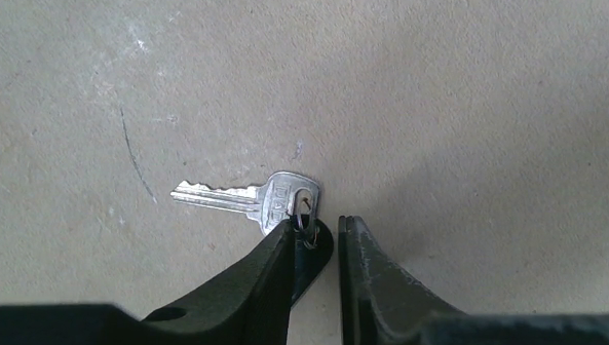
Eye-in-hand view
What is the depth value of the point at (333,344)?
17.2 cm
Assess if the point at (257,256) is at a larger distance from the camera than the point at (423,208). Reply YES or NO.
NO
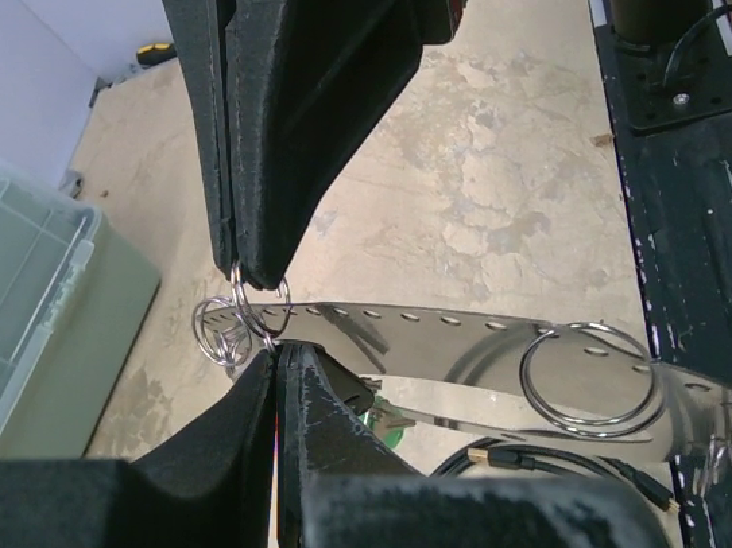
What is the depth value of the point at (457,191)?
49.1 cm
Assess if the point at (348,125) is at a larger distance from the camera than the point at (101,46). Reply YES or NO.
NO
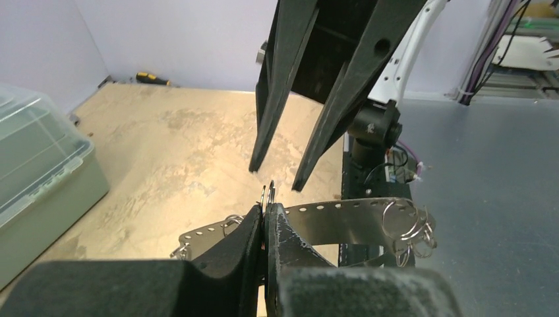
What is the depth value of the point at (286,67)?
13.8 cm
Assess if the point at (463,222) is at a larger distance from the camera than the point at (457,92). Reply YES or NO.
NO
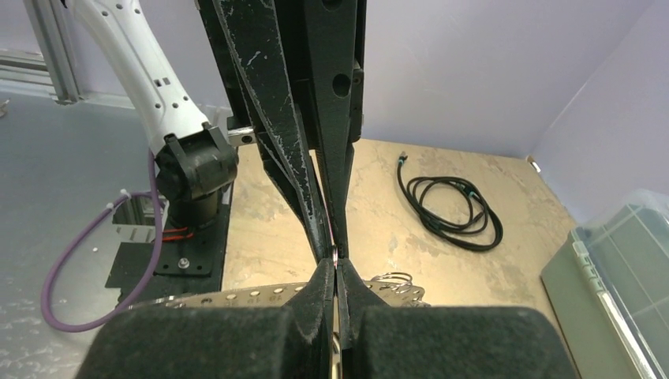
What is the depth value of the point at (577,133)?
78.0 cm
Assess if the point at (552,309) is at a larger distance from the camera than the point at (394,153). Reply YES or NO.
NO
